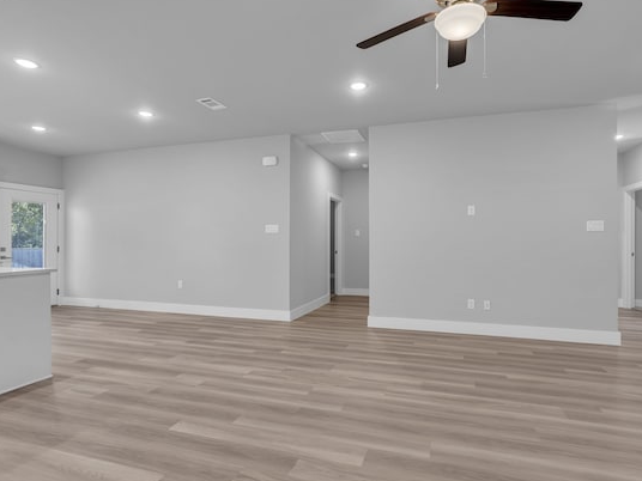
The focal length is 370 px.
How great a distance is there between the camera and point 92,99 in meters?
4.29

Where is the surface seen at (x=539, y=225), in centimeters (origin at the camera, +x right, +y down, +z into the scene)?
(269, -18, 437)

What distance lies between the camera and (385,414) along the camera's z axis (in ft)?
8.17

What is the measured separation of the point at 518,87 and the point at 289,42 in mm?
2425

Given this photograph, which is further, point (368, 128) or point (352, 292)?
point (352, 292)

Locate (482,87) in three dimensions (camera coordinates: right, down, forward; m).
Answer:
(1.68, -1.59, 3.72)

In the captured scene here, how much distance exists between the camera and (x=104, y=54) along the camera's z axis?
10.5 feet

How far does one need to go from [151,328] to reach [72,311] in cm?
226

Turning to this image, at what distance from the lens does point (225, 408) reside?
2.62m

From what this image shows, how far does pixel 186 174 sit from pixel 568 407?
19.4 ft

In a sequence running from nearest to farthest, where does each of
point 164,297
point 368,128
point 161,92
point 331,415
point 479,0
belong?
point 479,0
point 331,415
point 161,92
point 368,128
point 164,297

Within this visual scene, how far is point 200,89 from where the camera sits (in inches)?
155

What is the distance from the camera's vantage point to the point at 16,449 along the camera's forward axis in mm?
2170

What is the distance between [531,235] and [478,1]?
3.23 metres

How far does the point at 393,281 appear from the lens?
16.3ft

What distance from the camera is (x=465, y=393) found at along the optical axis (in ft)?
9.23

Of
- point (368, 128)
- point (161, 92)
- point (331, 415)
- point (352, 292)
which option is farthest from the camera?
point (352, 292)

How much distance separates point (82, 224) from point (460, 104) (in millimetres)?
6816

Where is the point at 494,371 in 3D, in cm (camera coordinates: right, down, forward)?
(158, 120, 327)

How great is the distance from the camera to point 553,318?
14.1 ft

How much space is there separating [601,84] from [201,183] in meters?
5.47

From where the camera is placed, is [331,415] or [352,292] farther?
[352,292]

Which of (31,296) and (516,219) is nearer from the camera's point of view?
(31,296)
